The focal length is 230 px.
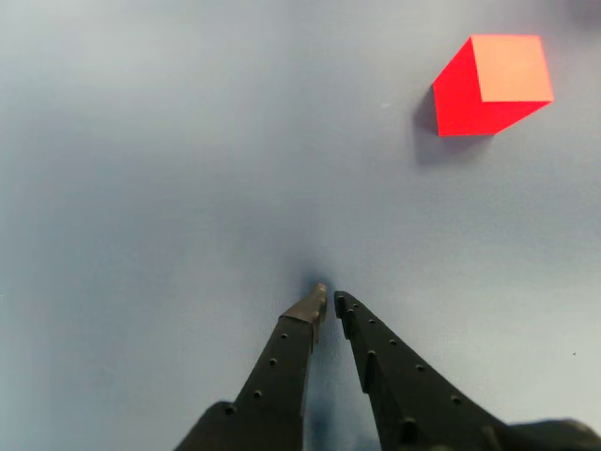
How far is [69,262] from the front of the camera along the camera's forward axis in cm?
14.3

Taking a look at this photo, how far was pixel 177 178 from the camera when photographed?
142 mm

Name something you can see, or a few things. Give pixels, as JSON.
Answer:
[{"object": "red cube", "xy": [493, 85]}]

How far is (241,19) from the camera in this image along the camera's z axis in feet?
0.487

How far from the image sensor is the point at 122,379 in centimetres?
13.5

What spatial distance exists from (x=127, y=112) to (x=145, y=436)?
19.6 centimetres

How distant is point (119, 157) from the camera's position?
0.146 meters

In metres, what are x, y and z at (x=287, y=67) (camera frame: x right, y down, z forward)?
(-0.004, -0.098, 0.143)

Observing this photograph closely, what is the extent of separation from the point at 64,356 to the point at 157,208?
0.350 ft

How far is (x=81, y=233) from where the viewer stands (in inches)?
5.65

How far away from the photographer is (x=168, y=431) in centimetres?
13.0

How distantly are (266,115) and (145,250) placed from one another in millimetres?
110

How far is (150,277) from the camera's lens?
5.43 inches

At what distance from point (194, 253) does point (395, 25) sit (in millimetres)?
185

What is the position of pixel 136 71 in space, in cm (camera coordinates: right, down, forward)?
(-10.3, -10.1, 15.0)
